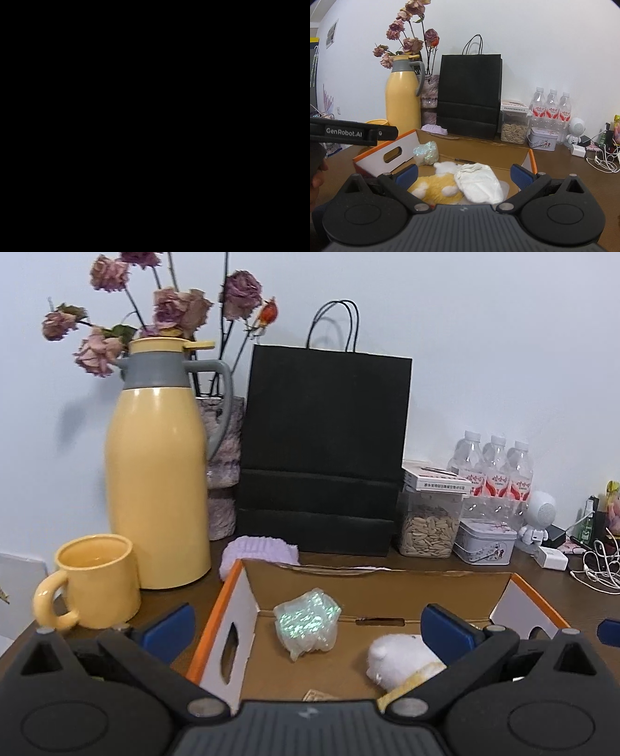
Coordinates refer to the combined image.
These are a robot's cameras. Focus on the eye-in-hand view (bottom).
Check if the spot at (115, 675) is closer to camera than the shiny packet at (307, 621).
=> yes
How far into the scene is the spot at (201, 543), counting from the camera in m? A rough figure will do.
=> That's 0.44m.
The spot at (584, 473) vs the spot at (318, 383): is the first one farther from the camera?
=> yes
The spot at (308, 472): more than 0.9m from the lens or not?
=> no
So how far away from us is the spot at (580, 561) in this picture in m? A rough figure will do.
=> The spot at (580, 561) sits about 0.58m away.
